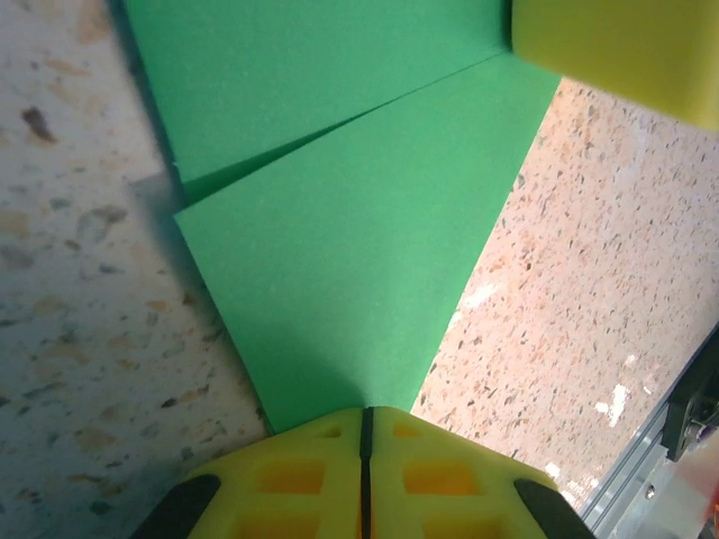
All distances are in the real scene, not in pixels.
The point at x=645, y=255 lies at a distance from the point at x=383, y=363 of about 14.0 cm.
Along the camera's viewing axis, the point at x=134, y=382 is 6.1 cm out.
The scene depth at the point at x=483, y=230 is 9.9 cm.
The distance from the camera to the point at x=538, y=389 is 14.7 cm.
